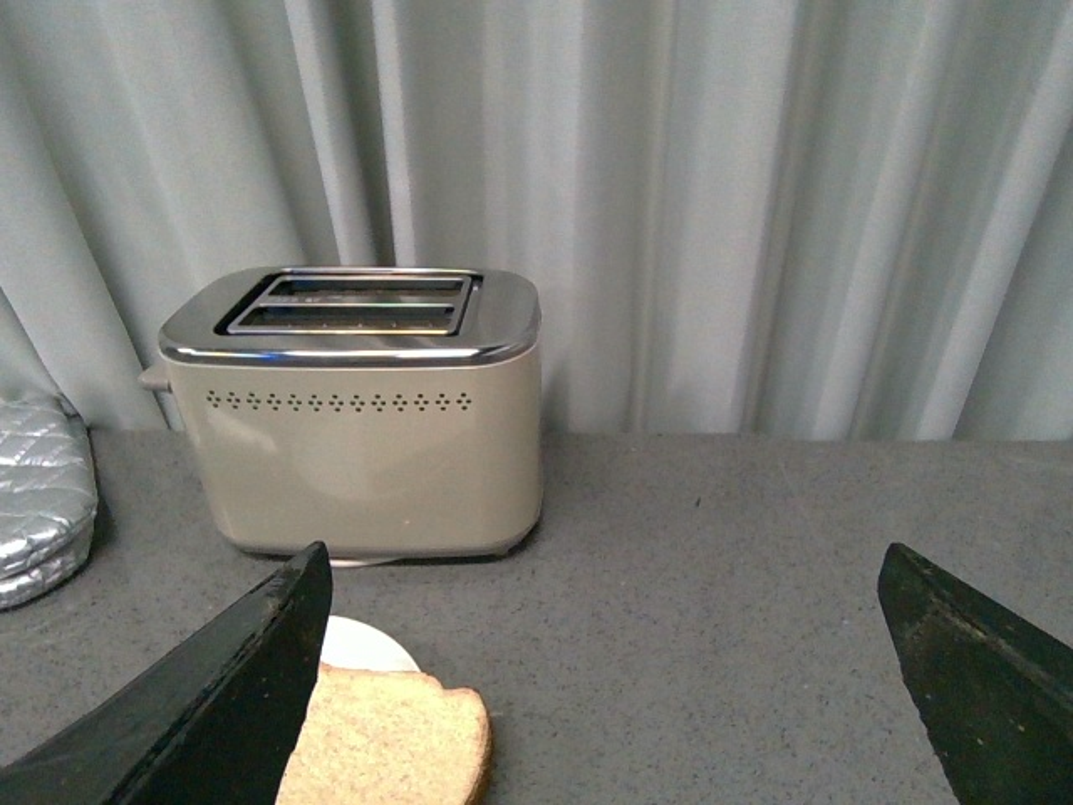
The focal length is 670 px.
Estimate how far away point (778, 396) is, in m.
0.681
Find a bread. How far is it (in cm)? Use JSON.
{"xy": [396, 738], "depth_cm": 35.0}
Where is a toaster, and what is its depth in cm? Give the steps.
Location: (359, 403)
Opposite edges: (182, 414), (539, 411)
Apparent size = √((539 − 182)² + (414 − 411)²) = 357 px
Real size ≈ 23.8 cm
Distance from the camera = focal length × real size ÷ apparent size = 670 × 23.8 ÷ 357 = 44.7 cm
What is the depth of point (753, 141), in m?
0.522
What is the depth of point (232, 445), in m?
0.444
